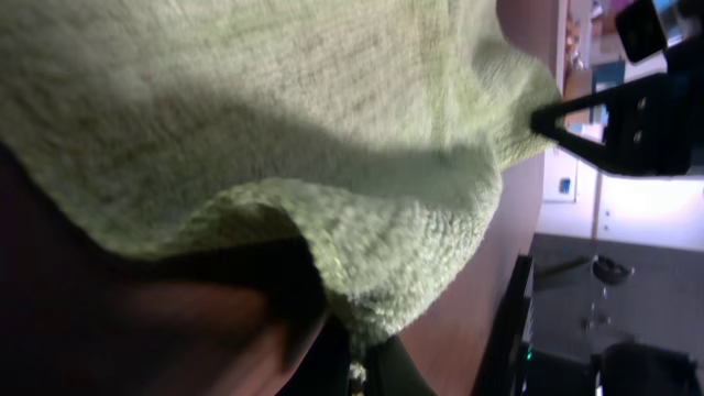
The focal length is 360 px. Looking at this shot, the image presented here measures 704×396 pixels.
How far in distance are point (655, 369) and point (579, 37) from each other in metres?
1.06

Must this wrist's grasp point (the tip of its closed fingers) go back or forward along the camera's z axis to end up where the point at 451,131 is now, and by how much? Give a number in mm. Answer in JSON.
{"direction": "forward", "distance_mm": 109}

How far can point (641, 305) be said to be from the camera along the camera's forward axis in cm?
266.4

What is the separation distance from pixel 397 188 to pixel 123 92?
4.15 inches

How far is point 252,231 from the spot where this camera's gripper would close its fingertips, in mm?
36

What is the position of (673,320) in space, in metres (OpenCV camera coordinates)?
(2.250, 0.862, 2.496)

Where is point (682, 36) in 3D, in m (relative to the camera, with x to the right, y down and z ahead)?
(0.205, -0.101, 0.222)

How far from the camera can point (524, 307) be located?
1.457 ft

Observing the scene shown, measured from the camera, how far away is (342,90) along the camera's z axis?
0.12m

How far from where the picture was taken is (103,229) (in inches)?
2.44

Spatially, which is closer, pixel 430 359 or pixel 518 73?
pixel 430 359

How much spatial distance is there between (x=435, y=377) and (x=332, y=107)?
0.630ft

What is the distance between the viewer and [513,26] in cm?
36.6

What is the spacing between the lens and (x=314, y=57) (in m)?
0.11

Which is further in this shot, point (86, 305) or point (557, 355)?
point (557, 355)

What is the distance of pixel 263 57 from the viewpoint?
0.09 meters

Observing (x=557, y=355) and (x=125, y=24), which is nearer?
(x=125, y=24)

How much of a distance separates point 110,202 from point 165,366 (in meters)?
0.04

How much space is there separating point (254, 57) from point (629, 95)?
0.792 ft

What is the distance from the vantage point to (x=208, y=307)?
3.17 inches

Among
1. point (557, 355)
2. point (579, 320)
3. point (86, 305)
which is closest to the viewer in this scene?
point (86, 305)

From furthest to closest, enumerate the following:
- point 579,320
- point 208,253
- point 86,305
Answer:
1. point 579,320
2. point 208,253
3. point 86,305

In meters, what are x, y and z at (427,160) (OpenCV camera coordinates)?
(0.036, -0.019, 0.180)

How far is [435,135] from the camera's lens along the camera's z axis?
0.617 feet

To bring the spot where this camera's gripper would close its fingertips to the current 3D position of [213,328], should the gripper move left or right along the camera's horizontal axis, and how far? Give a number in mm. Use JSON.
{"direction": "left", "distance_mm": 31}

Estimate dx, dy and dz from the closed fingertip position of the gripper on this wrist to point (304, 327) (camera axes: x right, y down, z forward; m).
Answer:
(-0.014, 0.006, 0.014)
